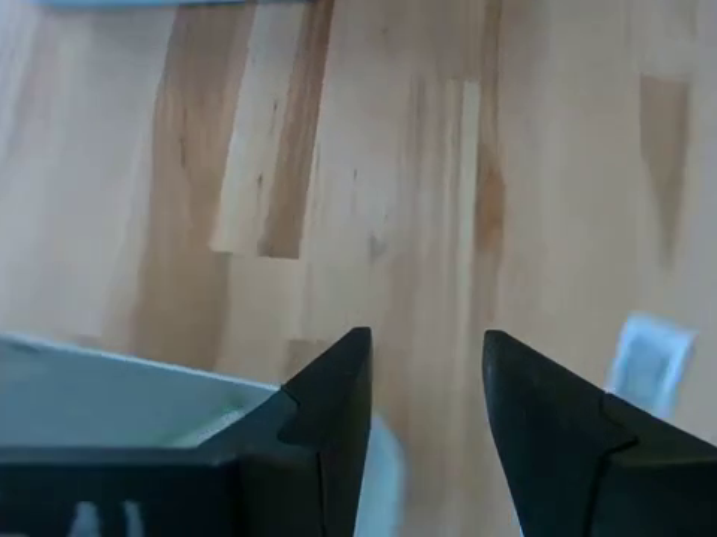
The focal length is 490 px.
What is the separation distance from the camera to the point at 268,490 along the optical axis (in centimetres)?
3.9

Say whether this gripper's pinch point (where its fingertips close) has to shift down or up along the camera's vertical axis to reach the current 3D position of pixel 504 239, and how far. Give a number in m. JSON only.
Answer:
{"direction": "up", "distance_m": 0.035}

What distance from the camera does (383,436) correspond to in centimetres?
22.5

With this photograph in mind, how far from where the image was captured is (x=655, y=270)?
0.796 feet

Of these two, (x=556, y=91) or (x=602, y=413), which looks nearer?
(x=602, y=413)

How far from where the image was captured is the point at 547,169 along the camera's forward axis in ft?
0.841

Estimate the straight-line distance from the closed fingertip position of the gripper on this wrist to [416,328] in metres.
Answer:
0.129

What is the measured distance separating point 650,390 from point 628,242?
0.076 m

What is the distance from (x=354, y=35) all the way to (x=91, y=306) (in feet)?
0.657

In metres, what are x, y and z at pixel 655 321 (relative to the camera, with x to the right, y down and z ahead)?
(0.152, 0.027, 0.236)

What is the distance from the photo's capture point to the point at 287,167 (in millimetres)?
257

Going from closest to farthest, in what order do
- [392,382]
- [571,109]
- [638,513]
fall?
1. [638,513]
2. [392,382]
3. [571,109]

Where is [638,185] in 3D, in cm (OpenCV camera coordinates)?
(15.4, -4.5, 25.4)

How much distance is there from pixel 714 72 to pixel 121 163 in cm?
33.9

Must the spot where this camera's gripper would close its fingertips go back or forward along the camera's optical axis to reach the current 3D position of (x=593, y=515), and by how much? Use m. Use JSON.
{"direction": "back", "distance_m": 0.048}

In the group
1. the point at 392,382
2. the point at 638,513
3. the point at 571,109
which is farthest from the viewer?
the point at 571,109

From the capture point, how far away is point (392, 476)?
0.220m

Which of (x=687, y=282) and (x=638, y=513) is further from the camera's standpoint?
(x=687, y=282)

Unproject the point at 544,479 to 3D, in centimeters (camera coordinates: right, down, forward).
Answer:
(3.0, 3.4, 7.5)

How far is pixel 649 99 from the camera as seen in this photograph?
0.267m

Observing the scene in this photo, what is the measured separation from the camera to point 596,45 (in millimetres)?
275

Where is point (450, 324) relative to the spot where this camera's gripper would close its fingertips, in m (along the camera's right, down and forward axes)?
(0.028, 0.008, 0.129)

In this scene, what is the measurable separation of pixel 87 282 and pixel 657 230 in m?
0.293

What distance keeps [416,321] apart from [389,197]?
0.217 feet

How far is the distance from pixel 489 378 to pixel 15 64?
0.302 meters

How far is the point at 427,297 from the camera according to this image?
240 mm
